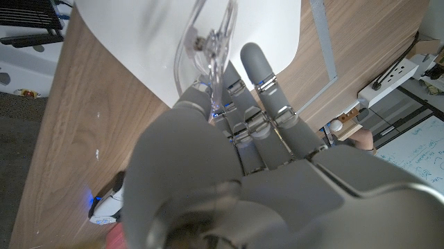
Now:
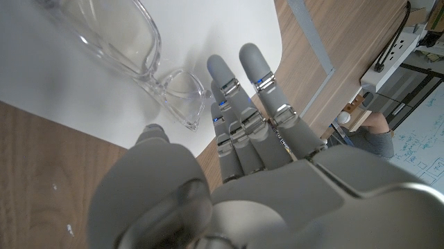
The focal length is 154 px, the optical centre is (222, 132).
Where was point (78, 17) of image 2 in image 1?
out of view
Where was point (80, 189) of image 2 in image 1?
[114, 123]
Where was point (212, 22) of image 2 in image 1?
[250, 14]
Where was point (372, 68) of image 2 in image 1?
[371, 85]
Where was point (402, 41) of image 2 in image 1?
[402, 67]
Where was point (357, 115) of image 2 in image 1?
[349, 126]
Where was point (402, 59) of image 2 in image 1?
[398, 83]
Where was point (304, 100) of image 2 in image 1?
[304, 98]
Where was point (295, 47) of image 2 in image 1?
[309, 49]
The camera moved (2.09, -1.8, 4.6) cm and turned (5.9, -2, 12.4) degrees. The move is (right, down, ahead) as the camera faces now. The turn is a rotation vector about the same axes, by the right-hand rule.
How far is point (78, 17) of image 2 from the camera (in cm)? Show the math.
Match in image 1: out of view, so can't triangulate
Estimated depth: about 9.5 cm
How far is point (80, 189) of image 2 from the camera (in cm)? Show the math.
Match in image 1: (114, 123)
Lens distortion: small
Corrected for the turn = (114, 123) rotated by (-5.9, 2, -12.4) degrees = (123, 161)
Parallax in x = 123 - 80 = 43 px
Pixels from centre = 123 - 222 = -99 px
Depth = (focal length * move right - pixels from centre * move ahead) / parallax = (154 * 2.09 - (-99) * 4.6) / 43 = (321.86 - (-455.4)) / 43 = 777.26 / 43 = 18.1 cm
